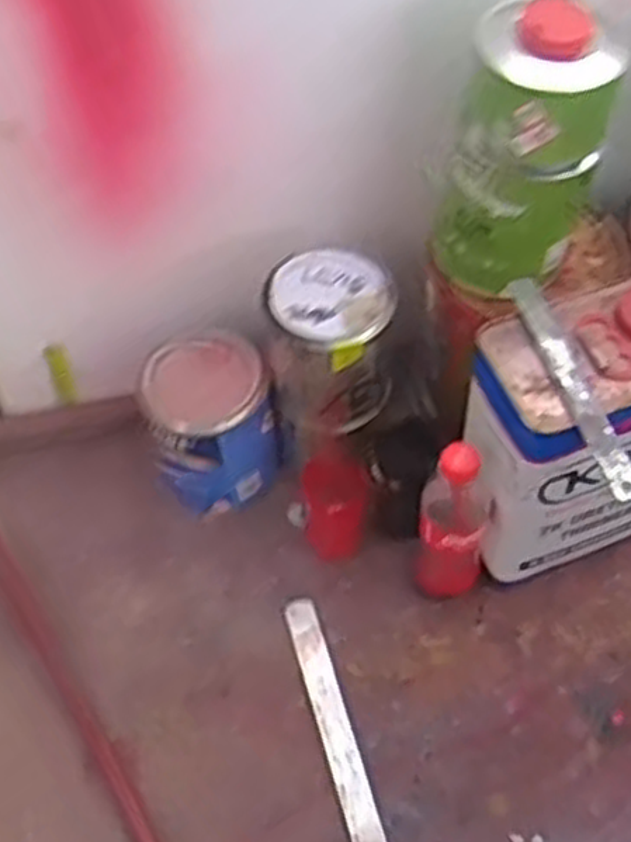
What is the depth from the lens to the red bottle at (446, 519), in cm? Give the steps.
Edge pixels: (459, 440), (445, 599)
Real span across the view ≈ 12.9 cm
Apparent span = √((459 − 445)² + (599 − 440)²) = 160 px
Focal length ≈ 1020 px
Depth = focal length × real span ÷ apparent span = 1020 × 12.9 ÷ 160 = 82.2 cm
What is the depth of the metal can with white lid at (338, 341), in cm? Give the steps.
Edge pixels: (329, 248), (329, 434)
Real span across the view ≈ 15.2 cm
Apparent span = 434 − 248 = 186 px
Depth = focal length × real span ÷ apparent span = 1020 × 15.2 ÷ 186 = 83.4 cm
